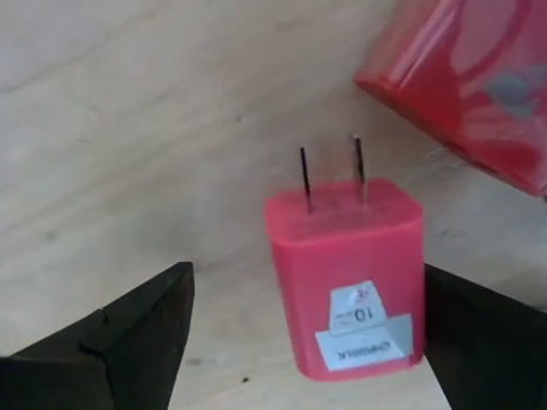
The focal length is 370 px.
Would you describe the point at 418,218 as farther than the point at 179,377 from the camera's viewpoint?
No

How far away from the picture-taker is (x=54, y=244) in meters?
0.112

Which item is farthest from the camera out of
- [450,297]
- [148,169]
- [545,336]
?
[148,169]

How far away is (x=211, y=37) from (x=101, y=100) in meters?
0.033

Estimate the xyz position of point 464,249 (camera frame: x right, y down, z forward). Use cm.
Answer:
(5.9, 1.4, 11.6)

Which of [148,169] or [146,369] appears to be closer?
[146,369]

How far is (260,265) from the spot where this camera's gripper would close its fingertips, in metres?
0.013

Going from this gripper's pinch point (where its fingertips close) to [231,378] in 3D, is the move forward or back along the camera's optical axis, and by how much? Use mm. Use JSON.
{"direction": "forward", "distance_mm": 24}

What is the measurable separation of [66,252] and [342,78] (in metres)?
0.097

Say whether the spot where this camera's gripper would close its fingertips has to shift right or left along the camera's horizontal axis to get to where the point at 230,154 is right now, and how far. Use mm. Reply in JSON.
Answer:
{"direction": "left", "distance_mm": 19}

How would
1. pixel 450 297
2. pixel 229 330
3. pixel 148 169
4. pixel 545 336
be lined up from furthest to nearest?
pixel 229 330 > pixel 148 169 > pixel 450 297 > pixel 545 336

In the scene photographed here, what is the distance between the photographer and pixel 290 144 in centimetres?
10.2

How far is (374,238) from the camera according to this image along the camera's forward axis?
7.6 centimetres

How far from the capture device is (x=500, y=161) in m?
0.080

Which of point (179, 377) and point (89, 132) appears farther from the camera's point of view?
point (179, 377)

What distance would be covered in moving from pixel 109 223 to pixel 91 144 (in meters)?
0.024

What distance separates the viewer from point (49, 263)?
114 millimetres

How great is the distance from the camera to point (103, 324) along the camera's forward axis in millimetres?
67

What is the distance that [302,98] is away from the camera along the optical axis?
98 millimetres

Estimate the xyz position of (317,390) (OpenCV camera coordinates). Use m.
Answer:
(0.016, 0.069, 0.137)

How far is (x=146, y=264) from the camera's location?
115 mm

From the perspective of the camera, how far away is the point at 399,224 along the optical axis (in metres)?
0.075

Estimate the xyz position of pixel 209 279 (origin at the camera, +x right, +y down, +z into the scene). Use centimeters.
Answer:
(-2.1, 2.4, 11.8)

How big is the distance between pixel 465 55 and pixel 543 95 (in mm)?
18

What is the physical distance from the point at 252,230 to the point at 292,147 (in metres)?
0.028

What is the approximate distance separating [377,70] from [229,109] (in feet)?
0.126

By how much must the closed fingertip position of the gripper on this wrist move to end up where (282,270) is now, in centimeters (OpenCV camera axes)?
(-0.5, -0.5, -2.5)
